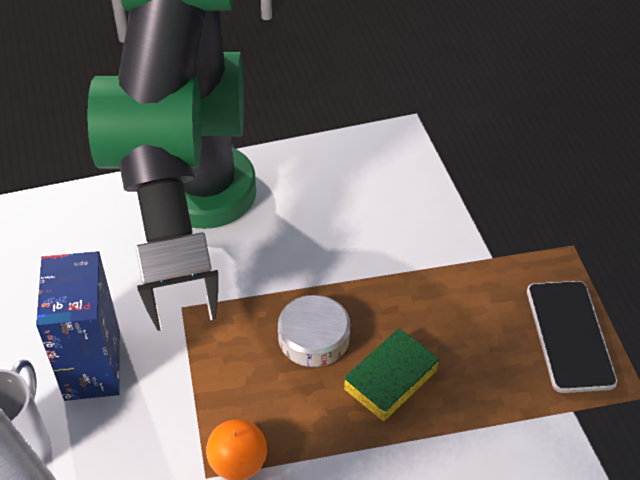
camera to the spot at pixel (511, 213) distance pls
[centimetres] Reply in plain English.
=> 213.5 centimeters from the camera.
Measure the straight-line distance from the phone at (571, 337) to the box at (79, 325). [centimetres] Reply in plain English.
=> Straight line: 57.2 centimeters.
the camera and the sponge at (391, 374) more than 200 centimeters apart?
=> No
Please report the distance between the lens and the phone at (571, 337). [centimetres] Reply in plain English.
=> The phone at (571, 337) sits about 115.5 centimeters away.
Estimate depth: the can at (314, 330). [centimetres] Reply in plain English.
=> About 112.5 centimeters from the camera.
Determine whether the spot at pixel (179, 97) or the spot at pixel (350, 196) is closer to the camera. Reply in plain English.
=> The closer one is the spot at pixel (179, 97).
